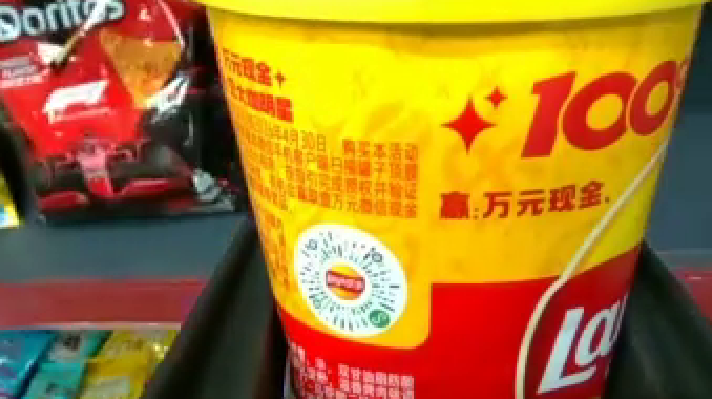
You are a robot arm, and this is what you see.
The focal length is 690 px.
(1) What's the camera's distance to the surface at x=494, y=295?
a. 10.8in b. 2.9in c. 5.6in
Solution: b
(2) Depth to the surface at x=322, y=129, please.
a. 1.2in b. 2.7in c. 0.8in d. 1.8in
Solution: b
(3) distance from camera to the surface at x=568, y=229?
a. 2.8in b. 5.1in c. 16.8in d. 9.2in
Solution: a
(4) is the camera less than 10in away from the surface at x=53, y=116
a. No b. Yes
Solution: a
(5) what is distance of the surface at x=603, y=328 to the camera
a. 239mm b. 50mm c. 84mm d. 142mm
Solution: c
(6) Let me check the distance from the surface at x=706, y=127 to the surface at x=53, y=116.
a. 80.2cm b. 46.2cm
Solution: b
